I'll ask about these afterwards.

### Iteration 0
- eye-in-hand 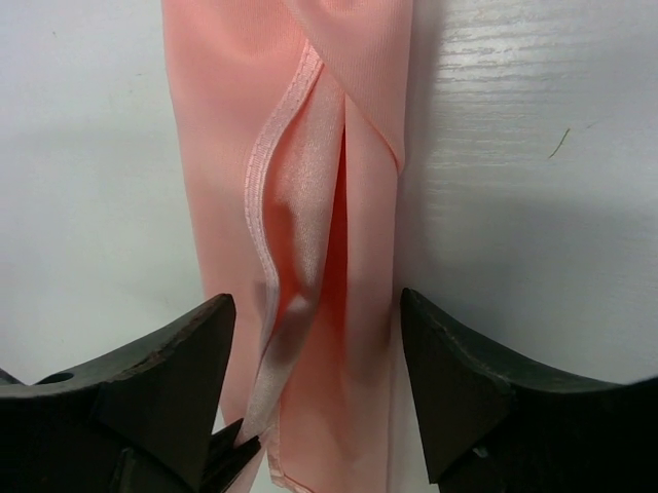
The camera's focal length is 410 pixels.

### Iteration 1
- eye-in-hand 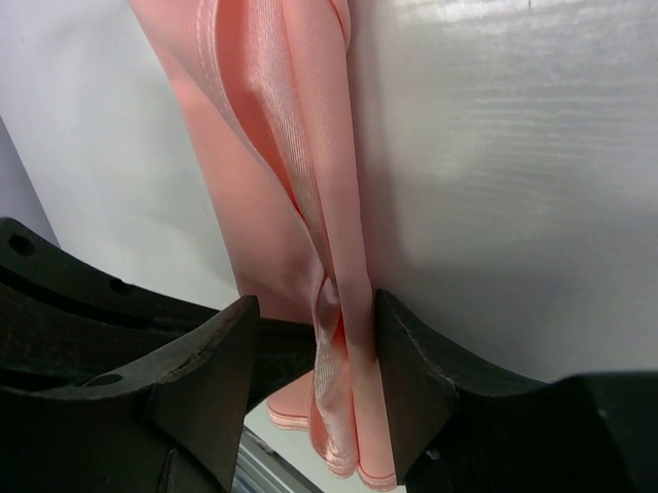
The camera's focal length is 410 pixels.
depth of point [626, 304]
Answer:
It's about 93 millimeters away.
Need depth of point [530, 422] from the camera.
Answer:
It's about 41 millimeters away.
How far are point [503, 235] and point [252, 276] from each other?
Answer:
Best guess: 111 millimeters.
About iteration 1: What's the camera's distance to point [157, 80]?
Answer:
195 millimeters.
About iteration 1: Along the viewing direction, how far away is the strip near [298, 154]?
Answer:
Somewhere near 125 millimeters.
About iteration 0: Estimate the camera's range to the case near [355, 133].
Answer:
Estimated at 129 millimeters.
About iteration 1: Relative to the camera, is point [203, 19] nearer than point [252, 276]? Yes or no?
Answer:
yes
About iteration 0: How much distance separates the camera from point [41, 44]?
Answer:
Maybe 220 millimeters.
